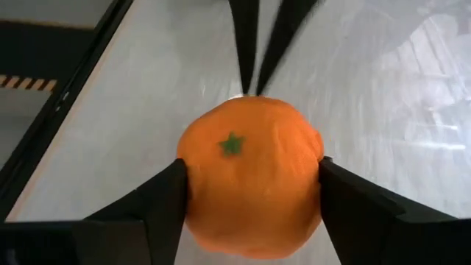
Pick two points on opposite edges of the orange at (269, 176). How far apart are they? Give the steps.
Actual size ≈ 5.0 cm
Edges: (188, 175), (318, 178)
Size in the image = √((318 − 188)² + (178 − 175)²) = 130 px
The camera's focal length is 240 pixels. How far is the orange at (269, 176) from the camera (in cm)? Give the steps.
Distance = focal length × actual size / size in the image = 240 × 5.0 / 130 = 9.2 cm
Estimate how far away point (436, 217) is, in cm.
5.9
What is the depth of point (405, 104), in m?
0.187
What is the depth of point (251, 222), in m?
0.084
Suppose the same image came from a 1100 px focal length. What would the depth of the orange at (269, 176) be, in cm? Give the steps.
Distance = focal length × actual size / size in the image = 1100 × 5.0 / 130 = 42.3 cm
